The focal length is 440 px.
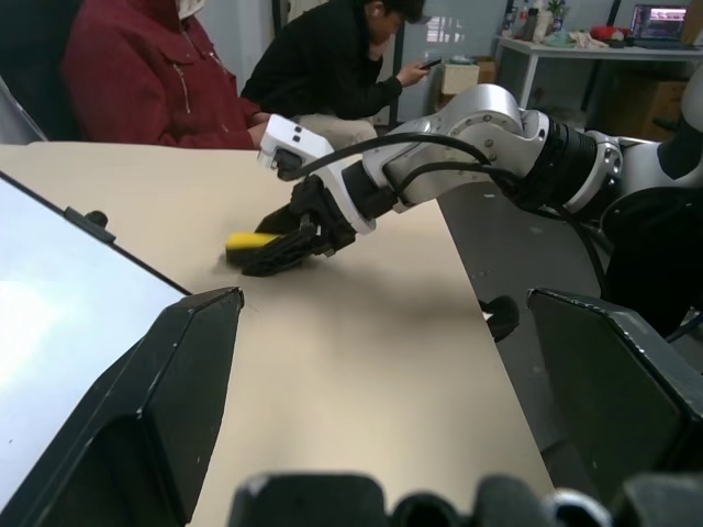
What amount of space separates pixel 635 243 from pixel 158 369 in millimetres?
344

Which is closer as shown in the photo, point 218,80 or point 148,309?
point 148,309

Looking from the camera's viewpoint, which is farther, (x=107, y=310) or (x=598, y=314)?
(x=107, y=310)

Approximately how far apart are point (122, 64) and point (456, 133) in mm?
799

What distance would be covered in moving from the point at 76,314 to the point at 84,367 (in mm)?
33

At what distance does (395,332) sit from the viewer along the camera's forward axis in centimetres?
32.9

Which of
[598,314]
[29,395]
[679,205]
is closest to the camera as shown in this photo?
[598,314]

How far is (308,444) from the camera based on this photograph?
0.817ft

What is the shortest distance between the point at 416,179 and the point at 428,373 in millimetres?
142

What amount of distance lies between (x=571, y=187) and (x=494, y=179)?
55 mm

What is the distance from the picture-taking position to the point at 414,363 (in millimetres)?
303

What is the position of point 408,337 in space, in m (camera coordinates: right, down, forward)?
(0.043, 0.053, 0.325)

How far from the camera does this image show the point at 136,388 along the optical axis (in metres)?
0.06

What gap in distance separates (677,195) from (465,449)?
0.22m

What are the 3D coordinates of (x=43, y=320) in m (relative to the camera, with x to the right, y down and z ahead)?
(-0.159, 0.027, 0.222)

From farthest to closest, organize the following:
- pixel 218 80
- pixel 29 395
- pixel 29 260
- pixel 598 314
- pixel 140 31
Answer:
pixel 218 80
pixel 140 31
pixel 29 260
pixel 29 395
pixel 598 314

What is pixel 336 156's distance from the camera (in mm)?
307

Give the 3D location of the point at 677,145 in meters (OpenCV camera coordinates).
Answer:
(0.218, -0.082, 0.286)

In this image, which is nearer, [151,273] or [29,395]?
[29,395]

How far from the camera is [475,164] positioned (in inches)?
11.93

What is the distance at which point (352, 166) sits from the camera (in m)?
0.34

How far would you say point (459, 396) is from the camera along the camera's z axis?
0.28 metres

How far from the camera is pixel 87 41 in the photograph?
803 mm
